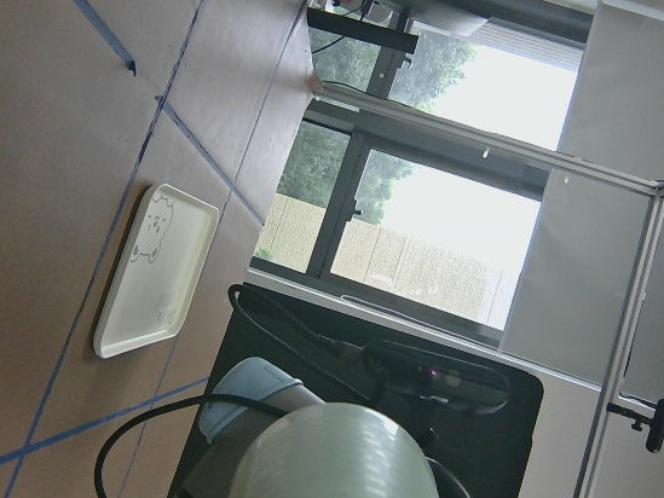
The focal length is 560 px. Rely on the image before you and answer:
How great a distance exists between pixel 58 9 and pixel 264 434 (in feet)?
1.11

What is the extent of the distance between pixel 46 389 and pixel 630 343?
128.1cm

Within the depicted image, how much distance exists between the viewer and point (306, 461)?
257 mm

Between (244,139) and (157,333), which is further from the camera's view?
(244,139)

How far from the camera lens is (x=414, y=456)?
0.941ft

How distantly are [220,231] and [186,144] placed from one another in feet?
1.04

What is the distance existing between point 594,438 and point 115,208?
48.25 inches

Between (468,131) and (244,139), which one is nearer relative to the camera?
(244,139)

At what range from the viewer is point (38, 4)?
0.38m

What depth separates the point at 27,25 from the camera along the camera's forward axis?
380mm

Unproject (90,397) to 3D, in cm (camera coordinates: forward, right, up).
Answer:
(69.4, -29.9, -18.3)

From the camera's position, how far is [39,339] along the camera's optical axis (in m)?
0.53

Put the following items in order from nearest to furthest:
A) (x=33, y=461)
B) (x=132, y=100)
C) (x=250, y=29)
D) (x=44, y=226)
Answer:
(x=44, y=226)
(x=132, y=100)
(x=33, y=461)
(x=250, y=29)

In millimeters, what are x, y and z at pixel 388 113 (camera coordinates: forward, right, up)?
(1469, 149, 357)

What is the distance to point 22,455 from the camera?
57.4 cm

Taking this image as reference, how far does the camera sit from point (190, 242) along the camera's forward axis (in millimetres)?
880

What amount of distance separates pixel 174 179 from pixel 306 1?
566 mm

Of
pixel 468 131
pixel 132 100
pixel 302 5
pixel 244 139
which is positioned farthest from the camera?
pixel 468 131

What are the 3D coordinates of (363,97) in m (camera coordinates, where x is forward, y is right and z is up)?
(1.464, 0.082, 0.397)

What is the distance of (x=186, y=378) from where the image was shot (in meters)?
1.15

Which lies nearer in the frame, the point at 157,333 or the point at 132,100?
the point at 132,100

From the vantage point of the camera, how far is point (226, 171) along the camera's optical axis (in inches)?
37.54

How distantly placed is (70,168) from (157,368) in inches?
20.39
